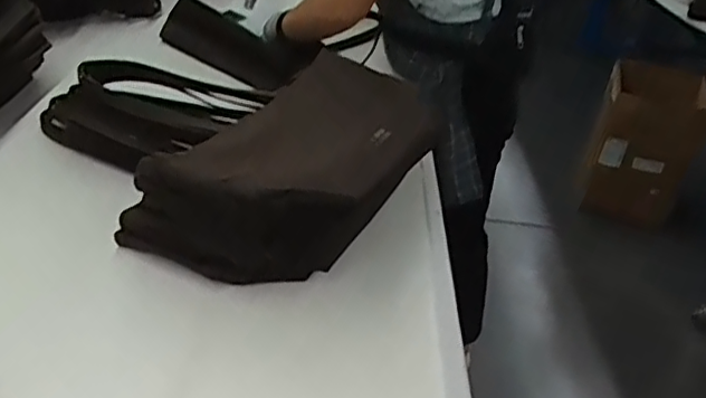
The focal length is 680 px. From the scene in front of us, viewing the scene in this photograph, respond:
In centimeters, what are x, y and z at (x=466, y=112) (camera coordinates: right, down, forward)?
(20.4, -15.6, 122.0)

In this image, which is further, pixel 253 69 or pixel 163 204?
pixel 253 69

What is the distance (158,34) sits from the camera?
1.307 m

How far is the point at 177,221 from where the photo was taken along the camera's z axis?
2.340 ft

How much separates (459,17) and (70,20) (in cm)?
73.2

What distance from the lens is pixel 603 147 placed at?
1.948 metres

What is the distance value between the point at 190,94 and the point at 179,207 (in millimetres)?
309

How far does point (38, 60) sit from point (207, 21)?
0.923 ft

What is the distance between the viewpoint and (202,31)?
1.183 metres

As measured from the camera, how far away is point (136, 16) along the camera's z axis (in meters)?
1.337

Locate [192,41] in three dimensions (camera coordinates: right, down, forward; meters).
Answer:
(-0.286, -0.280, 1.206)

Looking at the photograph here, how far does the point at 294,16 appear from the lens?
1127 millimetres

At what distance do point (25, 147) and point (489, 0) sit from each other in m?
0.730

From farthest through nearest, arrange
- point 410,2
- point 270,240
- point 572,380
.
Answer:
point 572,380, point 410,2, point 270,240

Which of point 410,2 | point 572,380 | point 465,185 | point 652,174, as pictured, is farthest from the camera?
point 652,174

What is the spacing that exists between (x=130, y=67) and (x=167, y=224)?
0.303 metres

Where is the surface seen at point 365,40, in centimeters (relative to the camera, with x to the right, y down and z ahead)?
(2.4, -29.9, 127.9)

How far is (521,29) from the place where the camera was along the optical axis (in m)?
1.119

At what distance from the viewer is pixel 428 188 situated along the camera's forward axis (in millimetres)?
921

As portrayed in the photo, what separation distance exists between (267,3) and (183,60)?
0.724 m

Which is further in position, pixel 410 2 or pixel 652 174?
pixel 652 174

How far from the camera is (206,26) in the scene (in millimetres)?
1171

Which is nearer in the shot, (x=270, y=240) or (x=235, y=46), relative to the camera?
(x=270, y=240)
